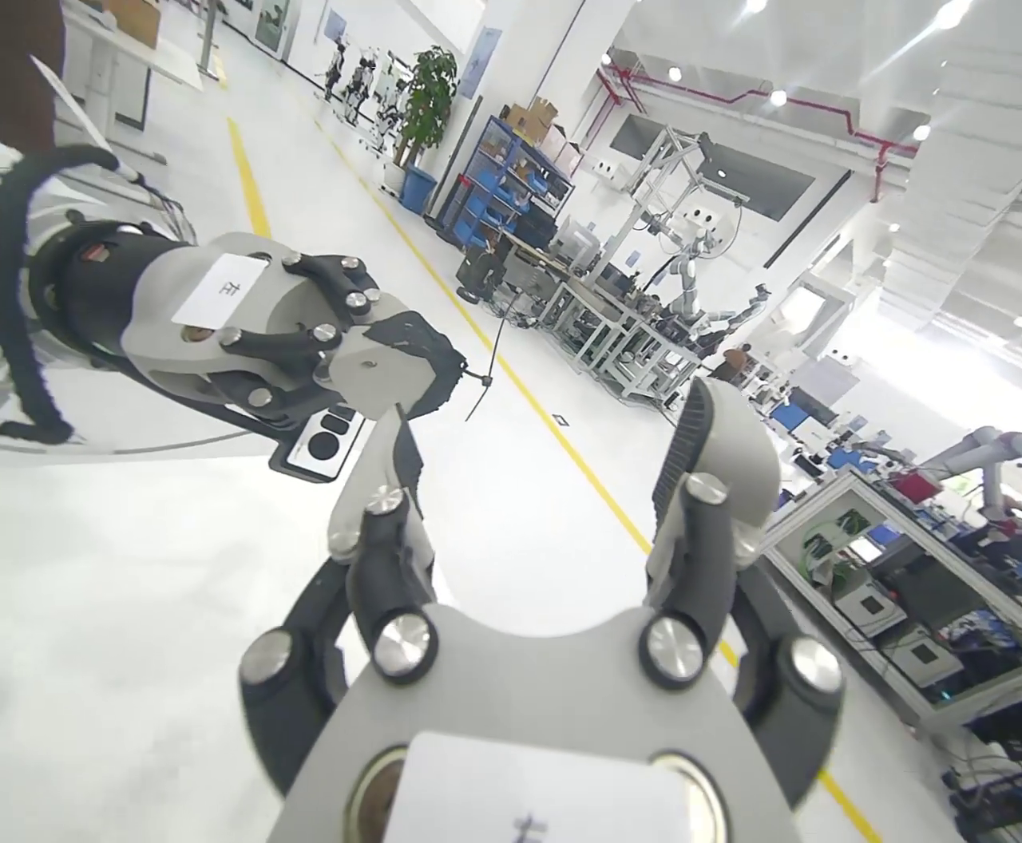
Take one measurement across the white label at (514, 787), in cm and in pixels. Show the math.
Physical span ~ 3.6 cm
Opposite edges: (398, 787), (684, 787)
Span in the image = 684 - 398 = 286 px
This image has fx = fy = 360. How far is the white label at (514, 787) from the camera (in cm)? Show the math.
Distance = focal length * physical span / span in the image = 360 * 3.6 / 286 = 4.5 cm
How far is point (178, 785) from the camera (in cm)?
23.6
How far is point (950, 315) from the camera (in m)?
4.90
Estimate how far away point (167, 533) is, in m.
0.34
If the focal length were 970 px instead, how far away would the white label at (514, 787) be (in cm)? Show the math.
Distance = focal length * physical span / span in the image = 970 * 3.6 / 286 = 12.2 cm
